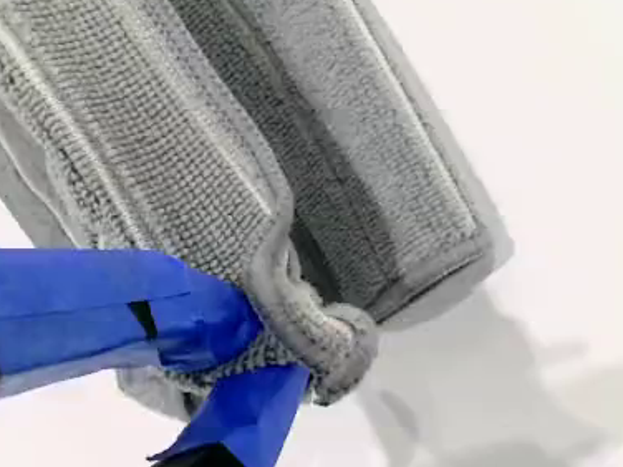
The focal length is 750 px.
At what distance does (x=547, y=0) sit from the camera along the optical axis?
16.6cm

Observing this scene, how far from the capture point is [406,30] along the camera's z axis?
0.597 feet

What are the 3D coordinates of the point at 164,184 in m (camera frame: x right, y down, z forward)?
(-0.026, -0.009, 0.137)

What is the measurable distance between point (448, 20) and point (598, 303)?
7.5 centimetres

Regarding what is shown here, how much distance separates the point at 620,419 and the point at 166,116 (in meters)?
0.12

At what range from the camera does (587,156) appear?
0.17 metres

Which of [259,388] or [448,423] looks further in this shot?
[448,423]

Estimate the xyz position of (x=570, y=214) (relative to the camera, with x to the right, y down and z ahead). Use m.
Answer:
(0.060, -0.004, 0.172)

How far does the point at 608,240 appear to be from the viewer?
16.9cm

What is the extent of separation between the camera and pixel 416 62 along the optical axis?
0.18 m

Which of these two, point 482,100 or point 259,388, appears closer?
point 259,388

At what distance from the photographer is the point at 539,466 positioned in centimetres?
18.2

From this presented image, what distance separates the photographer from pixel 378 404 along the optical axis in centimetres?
19.9

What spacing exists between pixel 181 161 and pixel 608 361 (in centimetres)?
10.8

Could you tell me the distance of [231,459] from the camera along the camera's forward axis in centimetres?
10.6

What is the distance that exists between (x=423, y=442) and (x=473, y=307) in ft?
0.13

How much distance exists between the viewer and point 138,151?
138 millimetres

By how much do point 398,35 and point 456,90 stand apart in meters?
0.02

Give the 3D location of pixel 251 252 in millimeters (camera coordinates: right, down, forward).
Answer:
(-11, 3, 135)

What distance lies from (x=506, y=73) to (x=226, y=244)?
81 millimetres
